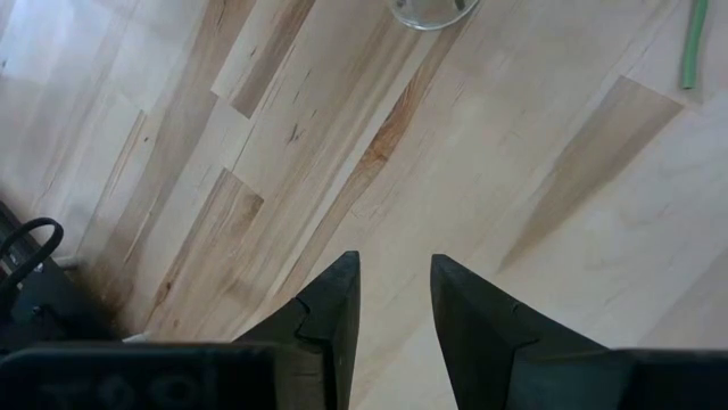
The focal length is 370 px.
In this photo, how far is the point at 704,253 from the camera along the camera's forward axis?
0.560 feet

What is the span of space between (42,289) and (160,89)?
0.195 metres

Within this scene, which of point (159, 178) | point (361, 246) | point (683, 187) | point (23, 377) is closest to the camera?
point (23, 377)

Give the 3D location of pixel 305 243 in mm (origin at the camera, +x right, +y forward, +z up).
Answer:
(-41, 246, -23)

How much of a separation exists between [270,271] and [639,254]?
8.50 inches

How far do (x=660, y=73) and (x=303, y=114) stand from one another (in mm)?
198

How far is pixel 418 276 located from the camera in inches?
8.61

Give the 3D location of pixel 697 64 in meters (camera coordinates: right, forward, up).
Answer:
(0.156, 0.172, 0.068)

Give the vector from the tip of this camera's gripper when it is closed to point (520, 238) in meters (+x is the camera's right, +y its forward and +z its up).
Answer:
(0.073, 0.089, 0.003)

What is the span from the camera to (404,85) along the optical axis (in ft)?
0.728

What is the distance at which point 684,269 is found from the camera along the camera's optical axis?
0.173 m

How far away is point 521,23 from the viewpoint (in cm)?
19.9

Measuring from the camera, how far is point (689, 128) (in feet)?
0.567

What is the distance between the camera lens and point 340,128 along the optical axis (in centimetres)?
23.7

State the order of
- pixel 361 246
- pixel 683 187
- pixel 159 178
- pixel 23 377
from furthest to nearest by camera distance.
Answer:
pixel 159 178 → pixel 361 246 → pixel 683 187 → pixel 23 377

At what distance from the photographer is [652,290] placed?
0.583ft

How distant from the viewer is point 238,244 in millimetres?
265

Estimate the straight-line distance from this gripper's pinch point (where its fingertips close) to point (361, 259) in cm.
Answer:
12.3

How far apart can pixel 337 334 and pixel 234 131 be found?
0.761ft

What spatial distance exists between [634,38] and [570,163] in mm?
67

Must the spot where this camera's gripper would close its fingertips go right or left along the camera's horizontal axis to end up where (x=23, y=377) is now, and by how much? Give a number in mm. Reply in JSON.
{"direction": "left", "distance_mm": 42}

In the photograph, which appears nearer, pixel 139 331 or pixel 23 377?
pixel 23 377

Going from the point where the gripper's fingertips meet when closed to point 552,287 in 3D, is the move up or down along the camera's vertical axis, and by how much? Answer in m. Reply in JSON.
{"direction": "down", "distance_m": 0.023}

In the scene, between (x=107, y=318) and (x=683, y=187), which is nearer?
(x=683, y=187)

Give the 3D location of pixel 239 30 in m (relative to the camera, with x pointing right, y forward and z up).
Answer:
(-0.091, 0.264, 0.128)

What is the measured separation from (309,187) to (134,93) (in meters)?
0.181

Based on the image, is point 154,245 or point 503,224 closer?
point 503,224
